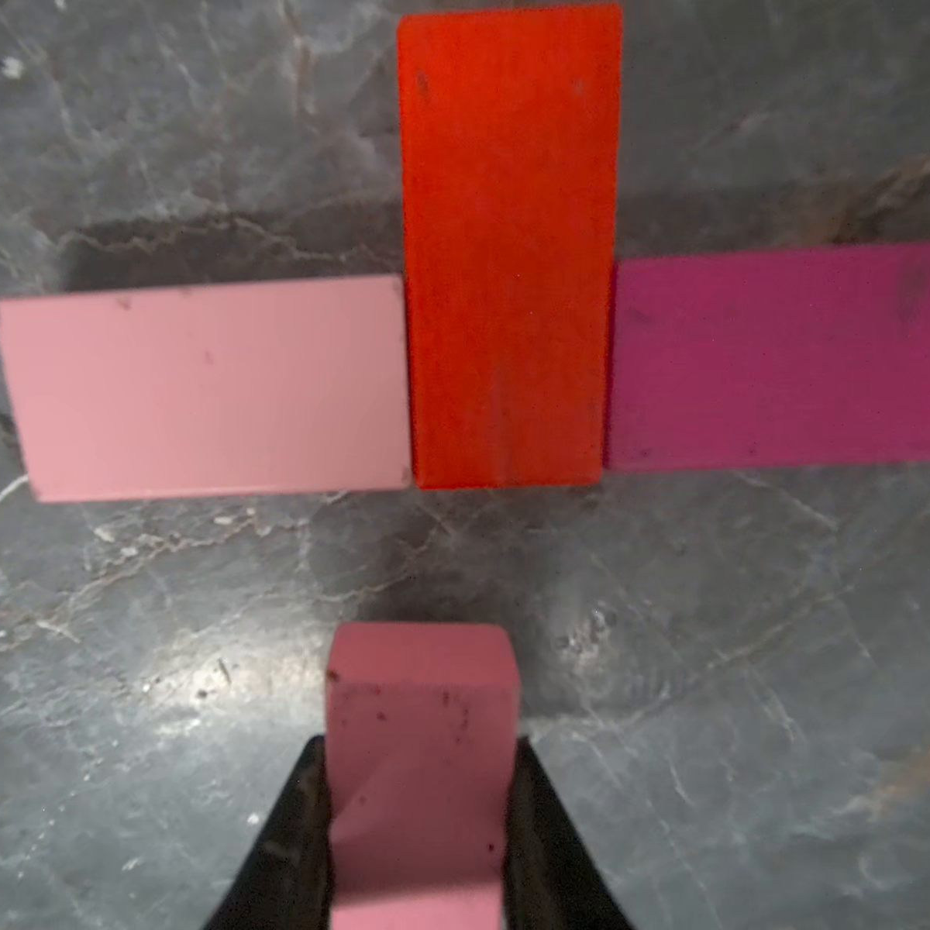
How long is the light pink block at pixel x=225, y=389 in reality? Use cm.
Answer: Probably 5.9 centimeters.
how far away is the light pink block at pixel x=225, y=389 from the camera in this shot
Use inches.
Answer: Maybe 3.0 inches.
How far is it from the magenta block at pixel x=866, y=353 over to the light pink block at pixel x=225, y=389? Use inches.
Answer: About 3.6 inches, straight-line.
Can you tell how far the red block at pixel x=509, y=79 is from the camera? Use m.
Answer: Looks like 0.066 meters.
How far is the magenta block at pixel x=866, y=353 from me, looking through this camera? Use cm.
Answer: I'd estimate 7.3 centimeters.
